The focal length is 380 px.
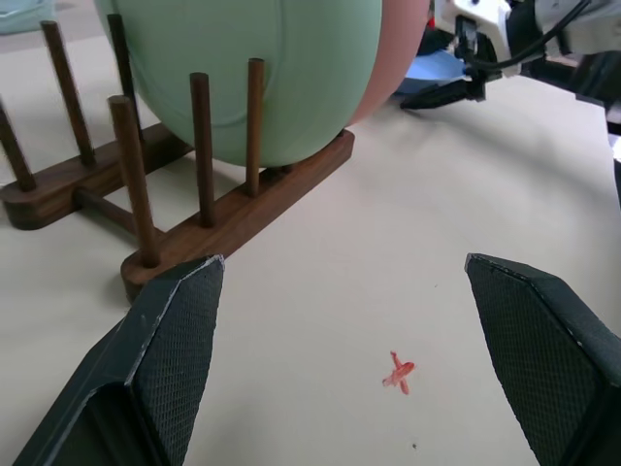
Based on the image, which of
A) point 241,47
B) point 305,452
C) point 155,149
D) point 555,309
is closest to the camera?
point 555,309

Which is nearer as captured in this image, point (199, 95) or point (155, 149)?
point (199, 95)

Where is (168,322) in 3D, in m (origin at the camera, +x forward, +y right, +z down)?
(0.068, -0.025, 0.016)

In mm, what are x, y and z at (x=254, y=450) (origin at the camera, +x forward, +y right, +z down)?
(135, -20, 76)

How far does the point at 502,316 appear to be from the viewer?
86 millimetres

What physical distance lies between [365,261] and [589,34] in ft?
0.882

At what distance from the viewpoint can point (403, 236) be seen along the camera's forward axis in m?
0.247

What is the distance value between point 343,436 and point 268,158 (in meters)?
0.153

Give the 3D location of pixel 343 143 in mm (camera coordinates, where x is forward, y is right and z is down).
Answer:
(300, 25, -72)

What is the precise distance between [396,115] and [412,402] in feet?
1.035

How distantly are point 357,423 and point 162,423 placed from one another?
10.7 cm

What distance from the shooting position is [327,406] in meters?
0.155

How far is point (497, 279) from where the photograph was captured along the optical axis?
0.288 feet

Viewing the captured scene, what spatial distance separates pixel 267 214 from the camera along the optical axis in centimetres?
23.3

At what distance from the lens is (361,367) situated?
172 mm

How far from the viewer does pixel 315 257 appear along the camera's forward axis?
0.728 feet

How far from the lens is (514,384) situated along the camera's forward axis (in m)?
0.081

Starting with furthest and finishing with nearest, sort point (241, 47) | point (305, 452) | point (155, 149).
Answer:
point (155, 149) > point (241, 47) > point (305, 452)

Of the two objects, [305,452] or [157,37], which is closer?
[305,452]

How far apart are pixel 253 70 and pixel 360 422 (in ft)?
0.540

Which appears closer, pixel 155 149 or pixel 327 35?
pixel 327 35

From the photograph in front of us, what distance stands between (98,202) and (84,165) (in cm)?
3.5

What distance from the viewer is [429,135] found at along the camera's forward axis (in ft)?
1.233
